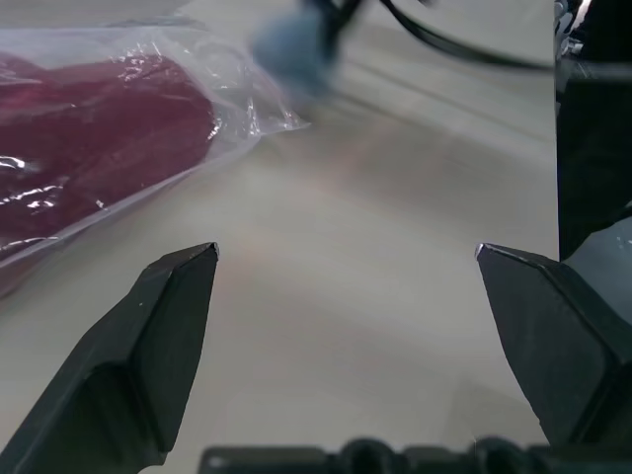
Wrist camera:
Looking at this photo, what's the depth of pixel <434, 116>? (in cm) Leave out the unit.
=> 27.9
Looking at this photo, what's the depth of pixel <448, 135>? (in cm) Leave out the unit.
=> 26.6
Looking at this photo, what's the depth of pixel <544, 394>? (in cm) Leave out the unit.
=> 7.3
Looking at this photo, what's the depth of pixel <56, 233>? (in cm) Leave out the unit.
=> 16.2
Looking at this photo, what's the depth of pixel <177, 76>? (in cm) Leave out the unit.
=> 21.0
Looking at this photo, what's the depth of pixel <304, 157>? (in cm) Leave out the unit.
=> 23.1
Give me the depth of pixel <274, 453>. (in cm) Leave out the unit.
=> 4.9
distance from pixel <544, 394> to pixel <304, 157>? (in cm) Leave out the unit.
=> 18.2
